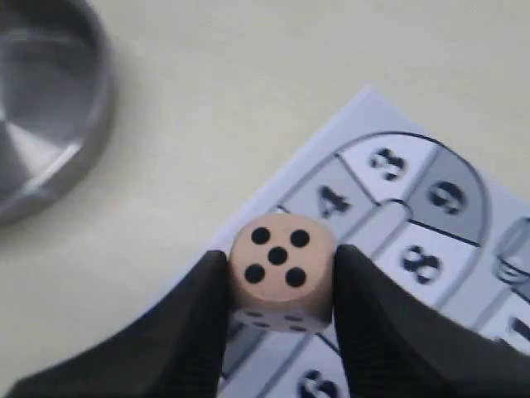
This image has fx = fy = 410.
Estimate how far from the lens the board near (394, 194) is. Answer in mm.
Approx. 258 mm.
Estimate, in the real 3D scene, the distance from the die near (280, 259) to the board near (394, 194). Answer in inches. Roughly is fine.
Approx. 7 in.
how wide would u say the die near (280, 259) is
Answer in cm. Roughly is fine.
Approx. 3 cm.
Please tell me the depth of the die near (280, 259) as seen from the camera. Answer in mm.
Approx. 109 mm.
